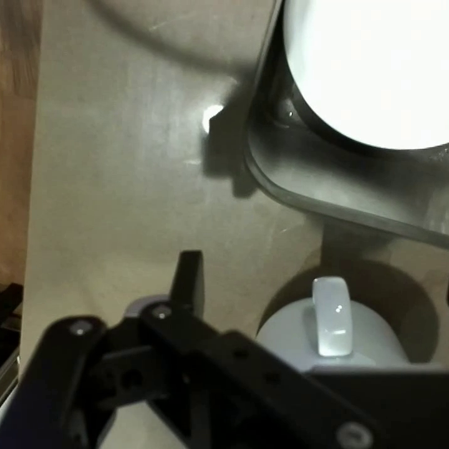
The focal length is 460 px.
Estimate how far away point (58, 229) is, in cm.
23.4
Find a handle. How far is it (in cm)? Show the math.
Pixel: (331, 294)
Edge pixels: (328, 276), (337, 356)
Apparent size = sqrt((337 - 328)**2 + (356 - 276)**2) = 81 px
Physical size ~ 3.1 cm
Distance = focal length * physical size / apparent size = 460 * 3.1 / 81 = 17.6 cm
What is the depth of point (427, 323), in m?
0.24
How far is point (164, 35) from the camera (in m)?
0.19
